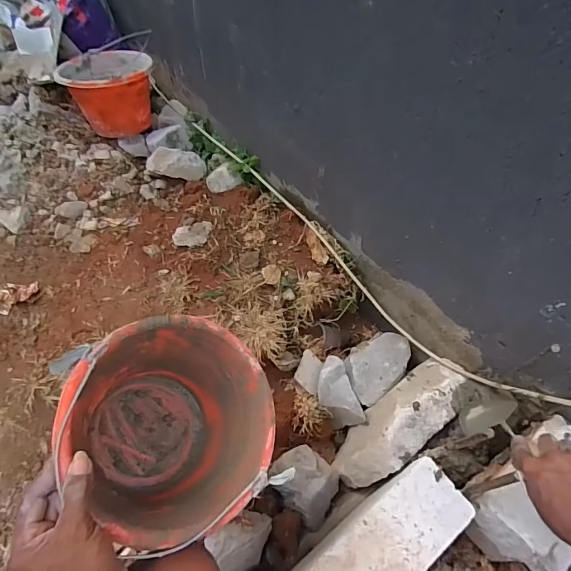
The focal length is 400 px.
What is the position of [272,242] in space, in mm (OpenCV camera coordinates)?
(-31, -102, 956)

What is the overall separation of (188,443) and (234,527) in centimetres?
20.0

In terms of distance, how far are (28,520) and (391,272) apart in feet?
2.213

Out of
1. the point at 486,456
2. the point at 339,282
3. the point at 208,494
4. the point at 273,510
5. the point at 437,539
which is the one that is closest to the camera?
the point at 208,494

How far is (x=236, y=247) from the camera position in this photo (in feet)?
3.148

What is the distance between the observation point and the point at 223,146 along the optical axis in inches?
42.47

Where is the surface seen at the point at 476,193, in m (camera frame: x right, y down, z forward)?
(0.264, -0.128, 0.553)

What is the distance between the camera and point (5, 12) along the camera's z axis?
3.906 ft

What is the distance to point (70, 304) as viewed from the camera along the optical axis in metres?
0.901

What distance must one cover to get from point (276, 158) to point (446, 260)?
48.4cm

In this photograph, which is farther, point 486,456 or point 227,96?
point 227,96

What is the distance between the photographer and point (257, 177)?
1029 millimetres

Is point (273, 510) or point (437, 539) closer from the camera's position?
point (437, 539)

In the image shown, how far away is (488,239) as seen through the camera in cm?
57.7

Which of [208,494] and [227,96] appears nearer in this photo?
[208,494]

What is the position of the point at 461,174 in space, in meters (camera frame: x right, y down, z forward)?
(0.245, -0.154, 0.555)

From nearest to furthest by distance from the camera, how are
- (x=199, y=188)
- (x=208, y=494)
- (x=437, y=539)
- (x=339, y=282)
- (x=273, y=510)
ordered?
1. (x=208, y=494)
2. (x=437, y=539)
3. (x=273, y=510)
4. (x=339, y=282)
5. (x=199, y=188)

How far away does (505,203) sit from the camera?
52.5 cm

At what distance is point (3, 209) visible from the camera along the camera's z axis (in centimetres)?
105.4

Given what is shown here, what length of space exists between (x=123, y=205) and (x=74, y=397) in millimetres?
741

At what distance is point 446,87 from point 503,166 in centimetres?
12.1

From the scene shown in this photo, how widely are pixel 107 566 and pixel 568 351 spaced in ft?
2.006

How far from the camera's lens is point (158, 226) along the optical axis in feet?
3.294
